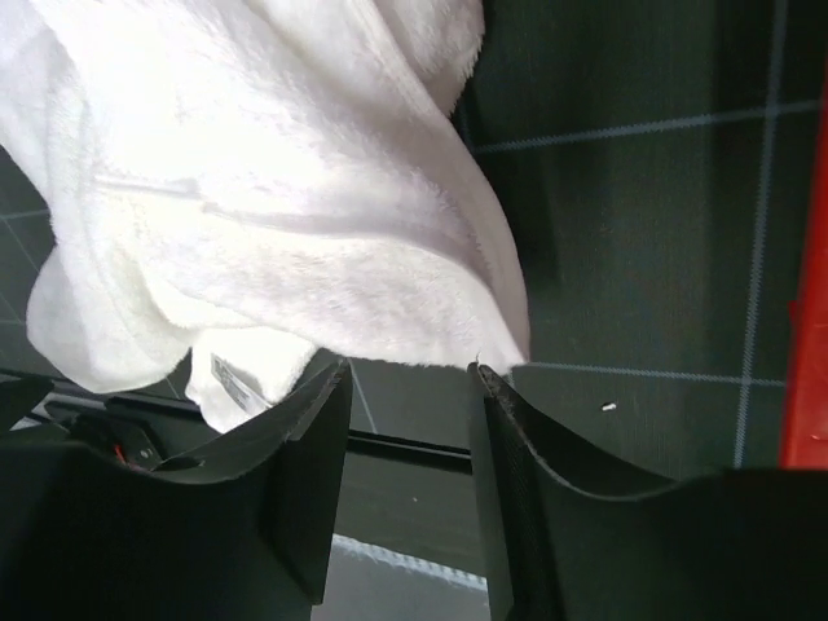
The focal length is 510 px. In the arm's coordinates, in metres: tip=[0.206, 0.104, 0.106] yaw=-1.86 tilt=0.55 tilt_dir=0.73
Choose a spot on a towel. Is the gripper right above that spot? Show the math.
Towel: at (265, 193)
Where the gripper would land: (477, 283)
Gap right in the image ≈ -0.086 m
Gap up in the image ≈ 0.025 m
Image right, in the arm's axes = (cos(yaw), sin(yaw)) = (cos(-1.86), sin(-1.86)) = (-0.285, -0.958)
Image up, in the arm's axes = (-sin(yaw), cos(yaw)) = (0.958, -0.285)
Move = gap right × image right + gap up × image up = -0.086 × (-0.285, -0.958) + 0.025 × (0.958, -0.285) = (0.048, 0.075) m
New position = tip + move = (0.206, 0.104) + (0.048, 0.075) = (0.254, 0.179) m
Distance to move = √(0.048² + 0.075²) = 0.089 m
Lined up (within 0.02 m)? 0.089 ≥ 0.02, so no
